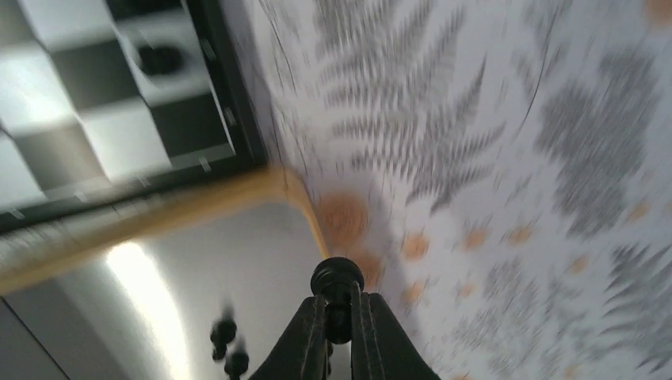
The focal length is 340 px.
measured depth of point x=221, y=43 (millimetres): 159
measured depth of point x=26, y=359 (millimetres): 204
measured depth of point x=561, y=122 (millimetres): 218
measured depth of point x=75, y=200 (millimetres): 170
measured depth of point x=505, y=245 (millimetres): 241
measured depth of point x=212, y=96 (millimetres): 165
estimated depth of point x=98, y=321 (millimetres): 205
